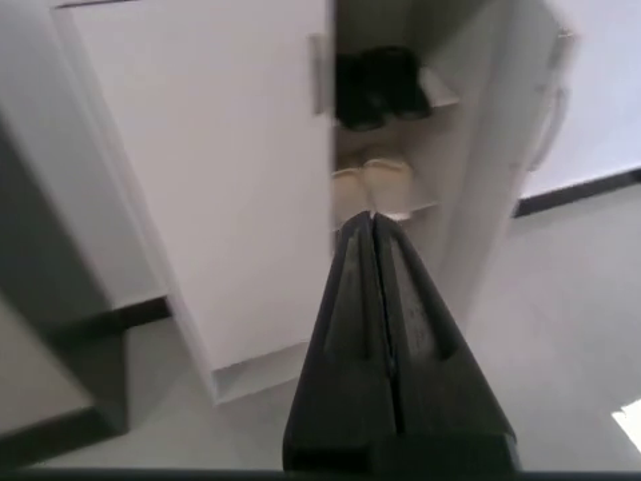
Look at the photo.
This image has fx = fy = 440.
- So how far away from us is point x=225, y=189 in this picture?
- Approx. 54.4 cm
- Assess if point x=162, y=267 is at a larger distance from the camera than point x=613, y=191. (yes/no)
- No
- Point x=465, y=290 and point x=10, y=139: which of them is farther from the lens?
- Point x=465, y=290
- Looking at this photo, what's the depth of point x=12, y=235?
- Approx. 61.5 cm
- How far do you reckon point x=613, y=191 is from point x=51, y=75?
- Approx. 142.1 cm
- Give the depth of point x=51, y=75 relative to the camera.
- Approx. 65.7 cm
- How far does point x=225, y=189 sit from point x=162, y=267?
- Approx. 14.3 cm
